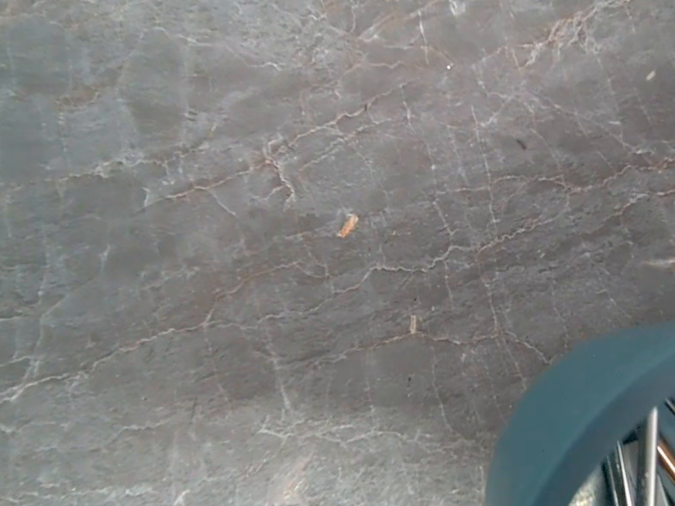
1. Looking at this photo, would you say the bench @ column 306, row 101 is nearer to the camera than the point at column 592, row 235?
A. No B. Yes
A.
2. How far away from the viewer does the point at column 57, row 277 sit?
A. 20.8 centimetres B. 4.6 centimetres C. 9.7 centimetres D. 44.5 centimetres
A.
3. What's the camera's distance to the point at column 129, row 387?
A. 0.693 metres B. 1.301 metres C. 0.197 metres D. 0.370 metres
C.
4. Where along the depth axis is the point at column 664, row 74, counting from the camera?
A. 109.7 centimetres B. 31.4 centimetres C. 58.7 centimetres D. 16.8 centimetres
D.
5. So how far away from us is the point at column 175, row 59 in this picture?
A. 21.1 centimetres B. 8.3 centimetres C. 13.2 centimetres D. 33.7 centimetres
A.
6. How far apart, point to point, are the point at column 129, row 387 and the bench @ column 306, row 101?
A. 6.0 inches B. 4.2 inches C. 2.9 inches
B.
